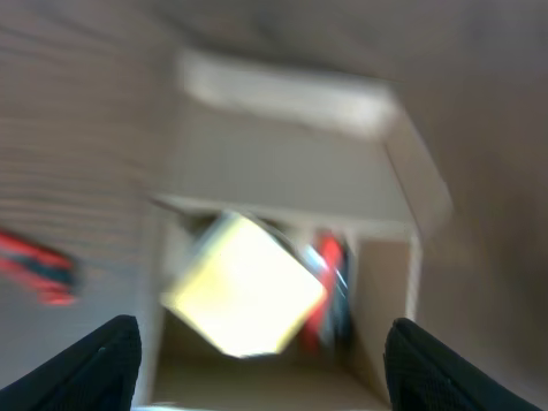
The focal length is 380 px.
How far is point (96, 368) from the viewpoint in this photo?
7.3cm

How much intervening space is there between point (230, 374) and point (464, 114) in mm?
360

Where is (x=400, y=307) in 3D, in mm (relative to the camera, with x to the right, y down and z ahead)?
(98, 80, 295)

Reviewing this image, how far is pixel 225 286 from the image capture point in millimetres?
257

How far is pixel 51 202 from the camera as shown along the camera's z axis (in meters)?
0.323

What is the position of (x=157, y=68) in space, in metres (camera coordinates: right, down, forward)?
(-0.111, -0.129, 0.348)

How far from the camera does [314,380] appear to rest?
324 millimetres

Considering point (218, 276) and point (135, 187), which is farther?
point (135, 187)

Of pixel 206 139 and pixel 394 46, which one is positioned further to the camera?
pixel 394 46

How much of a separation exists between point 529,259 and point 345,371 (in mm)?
245

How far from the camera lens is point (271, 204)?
0.886 ft

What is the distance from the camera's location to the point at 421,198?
32.1 centimetres

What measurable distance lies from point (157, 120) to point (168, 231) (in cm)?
10.5

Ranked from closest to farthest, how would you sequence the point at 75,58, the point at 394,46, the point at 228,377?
the point at 228,377
the point at 75,58
the point at 394,46

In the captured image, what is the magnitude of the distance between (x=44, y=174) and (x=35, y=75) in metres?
0.090

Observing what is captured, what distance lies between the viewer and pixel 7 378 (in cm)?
30.8

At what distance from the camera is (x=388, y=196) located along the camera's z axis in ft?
1.015

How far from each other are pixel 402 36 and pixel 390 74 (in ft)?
0.149

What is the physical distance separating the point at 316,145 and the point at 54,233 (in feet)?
0.804

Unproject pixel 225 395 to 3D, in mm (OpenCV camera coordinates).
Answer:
(-36, 140, 273)

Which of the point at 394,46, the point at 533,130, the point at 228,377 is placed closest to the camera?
the point at 228,377

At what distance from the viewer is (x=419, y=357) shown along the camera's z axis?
0.253 ft
